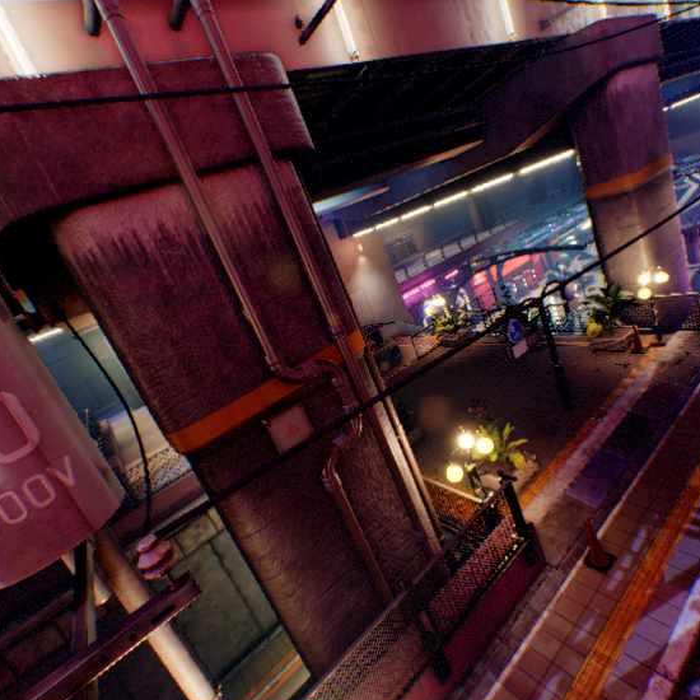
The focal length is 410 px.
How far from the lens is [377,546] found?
23.1ft

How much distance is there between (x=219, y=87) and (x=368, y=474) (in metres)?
6.09

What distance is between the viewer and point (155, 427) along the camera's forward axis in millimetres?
25715

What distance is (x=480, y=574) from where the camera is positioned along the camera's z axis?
6.39 m

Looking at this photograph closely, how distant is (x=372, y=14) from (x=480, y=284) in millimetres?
34671

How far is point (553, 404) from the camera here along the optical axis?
1134 cm

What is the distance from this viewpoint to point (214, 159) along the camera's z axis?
5.33 meters

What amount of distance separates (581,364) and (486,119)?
8.92m

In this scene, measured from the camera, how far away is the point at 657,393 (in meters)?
10.0

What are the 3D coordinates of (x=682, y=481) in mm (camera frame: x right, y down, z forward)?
(6388, 2526, 7629)

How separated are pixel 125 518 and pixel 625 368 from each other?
15956 mm

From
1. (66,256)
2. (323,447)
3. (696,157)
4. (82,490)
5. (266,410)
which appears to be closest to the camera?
(82,490)

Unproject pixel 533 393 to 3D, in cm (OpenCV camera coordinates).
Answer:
(560, 134, 1222)

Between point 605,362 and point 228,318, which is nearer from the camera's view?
point 228,318

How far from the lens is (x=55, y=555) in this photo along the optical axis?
7.20 feet

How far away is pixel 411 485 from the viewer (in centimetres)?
749

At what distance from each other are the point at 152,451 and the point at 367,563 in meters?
18.4

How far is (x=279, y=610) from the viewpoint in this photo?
633 centimetres

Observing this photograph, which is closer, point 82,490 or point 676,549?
point 82,490

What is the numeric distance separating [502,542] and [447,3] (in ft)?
35.6

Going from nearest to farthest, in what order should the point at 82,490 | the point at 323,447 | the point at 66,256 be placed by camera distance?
the point at 82,490, the point at 66,256, the point at 323,447

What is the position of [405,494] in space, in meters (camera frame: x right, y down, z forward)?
(0.95, 2.46, 6.93)

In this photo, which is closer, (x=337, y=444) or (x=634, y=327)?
(x=337, y=444)
